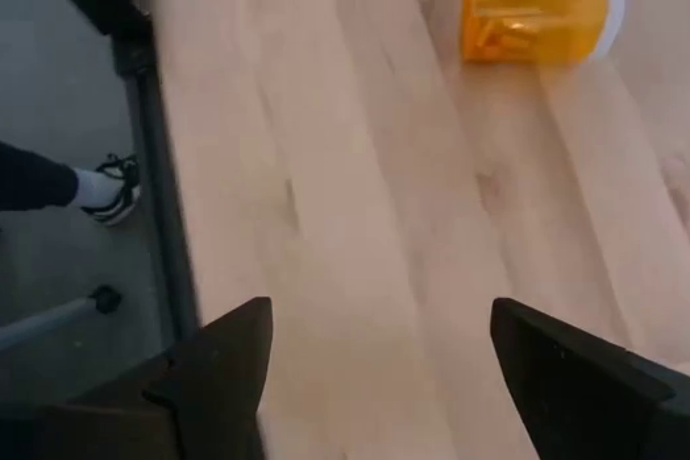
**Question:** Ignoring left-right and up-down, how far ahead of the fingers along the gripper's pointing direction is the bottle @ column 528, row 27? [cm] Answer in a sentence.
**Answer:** Along the gripper's pointing direction, the bottle @ column 528, row 27 lies ahead of the fingertips by 13.2 cm.

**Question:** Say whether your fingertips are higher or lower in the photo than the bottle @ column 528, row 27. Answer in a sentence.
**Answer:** In the photo, the fingertips appear lower than the bottle @ column 528, row 27.

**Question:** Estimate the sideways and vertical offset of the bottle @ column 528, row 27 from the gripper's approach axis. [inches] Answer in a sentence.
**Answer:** Aligning the claw with the bottle @ column 528, row 27 in the gripper's frame takes 3.0 in right and 3.2 in up.

